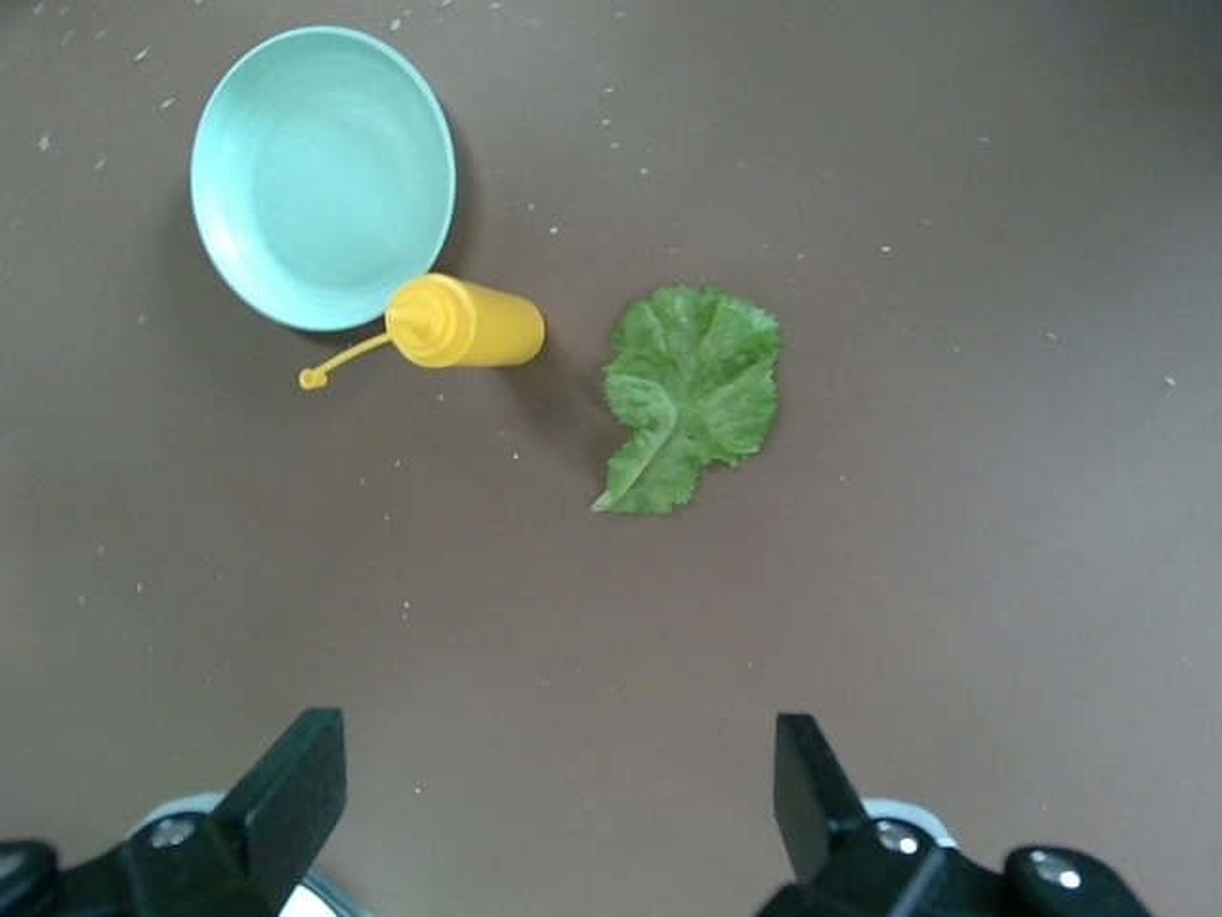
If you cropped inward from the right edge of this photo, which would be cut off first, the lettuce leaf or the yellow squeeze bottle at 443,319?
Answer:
the lettuce leaf
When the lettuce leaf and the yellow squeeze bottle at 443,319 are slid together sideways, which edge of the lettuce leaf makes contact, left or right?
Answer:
left
